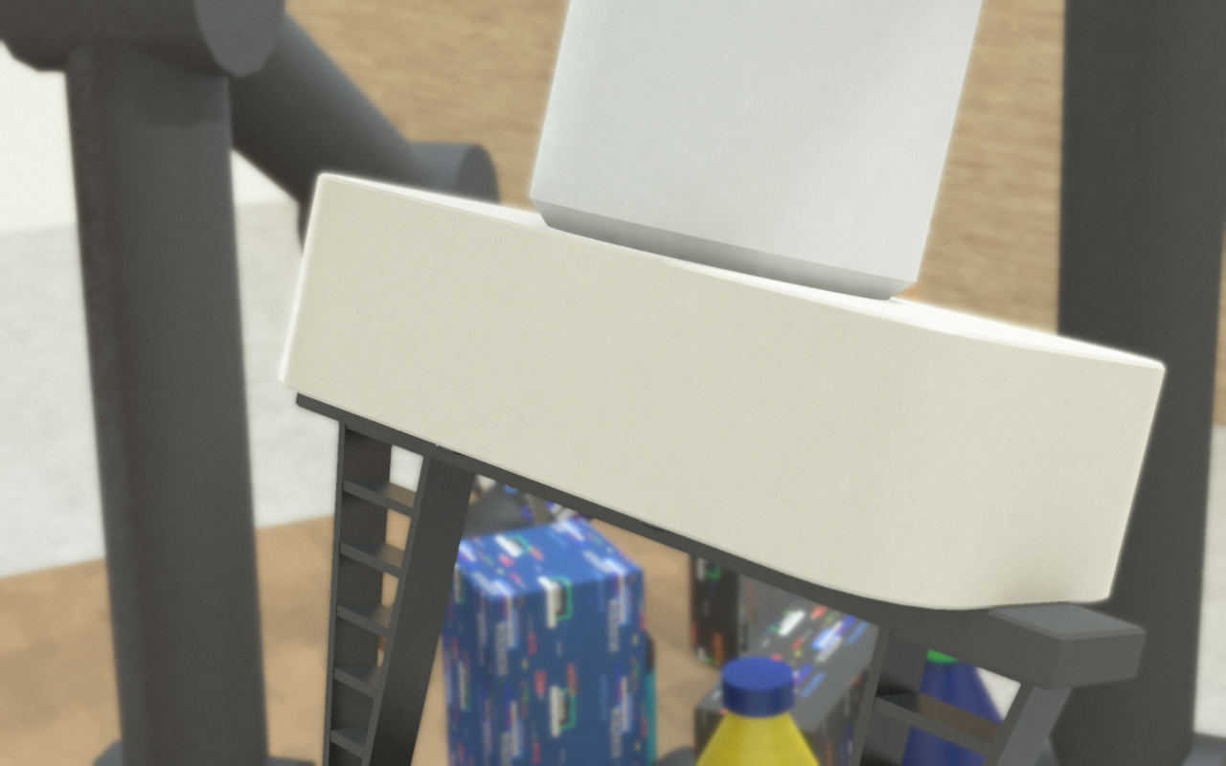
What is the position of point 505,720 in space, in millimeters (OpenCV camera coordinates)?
(-48, 151, 844)

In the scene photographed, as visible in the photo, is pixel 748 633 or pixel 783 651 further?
pixel 748 633

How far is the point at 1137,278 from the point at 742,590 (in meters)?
0.50

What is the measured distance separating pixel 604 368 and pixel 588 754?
2.232ft

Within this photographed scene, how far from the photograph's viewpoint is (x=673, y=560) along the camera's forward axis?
1.38m

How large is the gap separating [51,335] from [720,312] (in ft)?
13.72

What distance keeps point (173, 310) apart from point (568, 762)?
11.21 inches

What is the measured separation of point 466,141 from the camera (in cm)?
509.3

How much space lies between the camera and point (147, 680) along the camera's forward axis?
2.525ft

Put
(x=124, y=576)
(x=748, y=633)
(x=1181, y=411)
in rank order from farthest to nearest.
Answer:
(x=748, y=633), (x=124, y=576), (x=1181, y=411)

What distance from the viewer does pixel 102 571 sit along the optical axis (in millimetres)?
1385

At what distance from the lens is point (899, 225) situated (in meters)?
0.22

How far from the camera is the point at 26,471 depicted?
335.1 centimetres

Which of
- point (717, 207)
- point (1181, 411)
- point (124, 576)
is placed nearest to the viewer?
point (717, 207)

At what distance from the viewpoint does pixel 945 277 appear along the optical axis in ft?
12.71

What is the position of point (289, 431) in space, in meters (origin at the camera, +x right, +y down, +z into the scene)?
(-0.604, 0.090, 3.529)

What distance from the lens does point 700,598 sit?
119.9 cm

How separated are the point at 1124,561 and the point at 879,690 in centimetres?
43.6

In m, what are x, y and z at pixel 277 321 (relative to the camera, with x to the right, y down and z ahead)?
(-0.757, -0.139, 4.260)

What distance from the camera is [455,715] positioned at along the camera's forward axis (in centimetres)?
89.6

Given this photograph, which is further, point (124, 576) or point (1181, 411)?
point (124, 576)

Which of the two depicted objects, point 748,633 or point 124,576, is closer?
point 124,576

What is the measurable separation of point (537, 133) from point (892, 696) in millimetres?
4682
